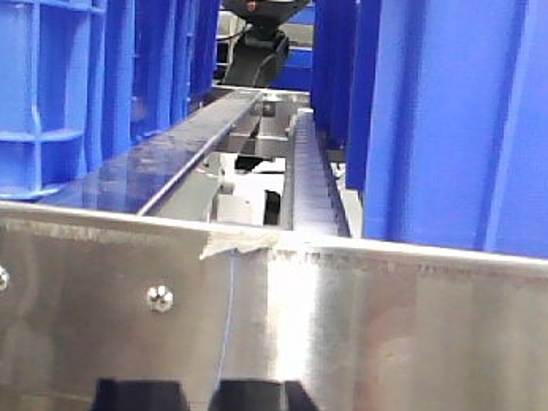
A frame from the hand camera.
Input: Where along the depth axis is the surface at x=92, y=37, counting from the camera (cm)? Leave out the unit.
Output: 35.6
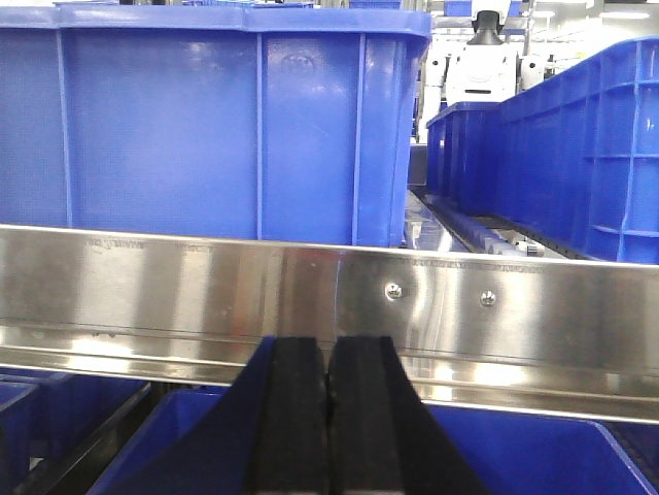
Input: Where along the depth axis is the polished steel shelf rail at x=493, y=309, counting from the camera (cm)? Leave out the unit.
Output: 31.5
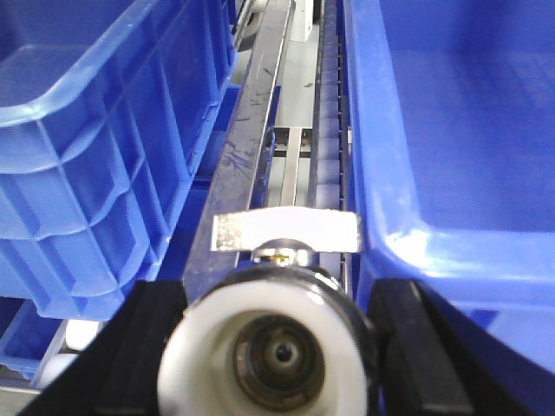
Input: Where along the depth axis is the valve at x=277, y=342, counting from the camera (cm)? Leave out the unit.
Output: 11.2
